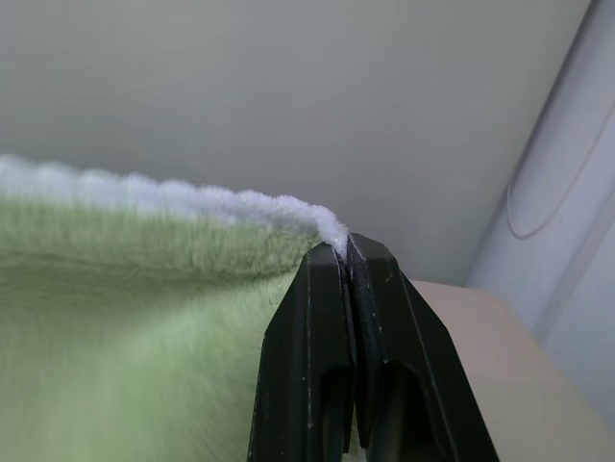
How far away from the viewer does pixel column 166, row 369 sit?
About 9.5 centimetres.
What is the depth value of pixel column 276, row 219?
About 9.7 centimetres.
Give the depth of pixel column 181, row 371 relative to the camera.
About 9.4 centimetres.
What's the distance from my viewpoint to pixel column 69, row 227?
About 8.8 centimetres.
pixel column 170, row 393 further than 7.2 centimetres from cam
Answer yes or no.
Yes.
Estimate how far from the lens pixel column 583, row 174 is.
About 62.4 centimetres.
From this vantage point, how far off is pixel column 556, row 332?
About 64.4 centimetres.
